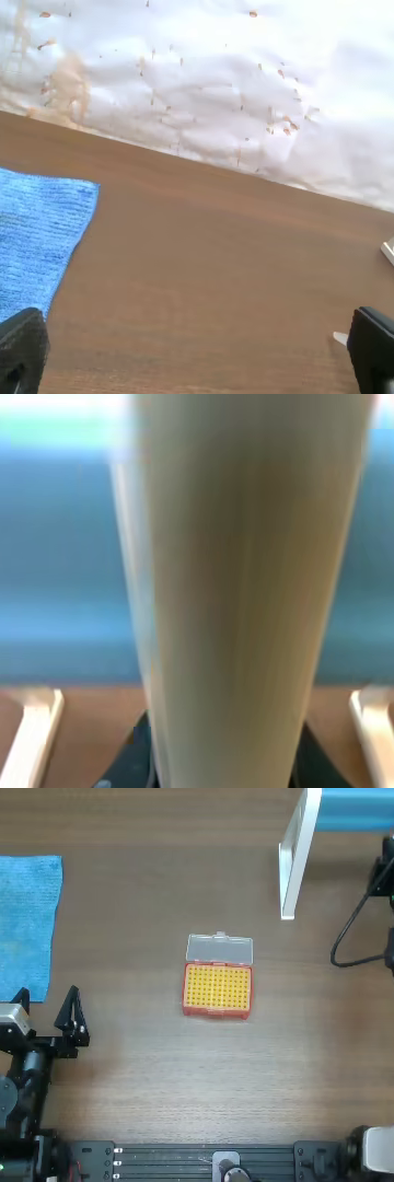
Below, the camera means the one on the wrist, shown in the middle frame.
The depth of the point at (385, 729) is twenty-nine centimetres.
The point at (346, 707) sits thirty-two centimetres from the camera.
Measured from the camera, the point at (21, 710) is thirty-three centimetres away.
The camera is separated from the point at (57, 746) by thirty centimetres.
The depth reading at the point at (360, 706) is thirty-one centimetres.
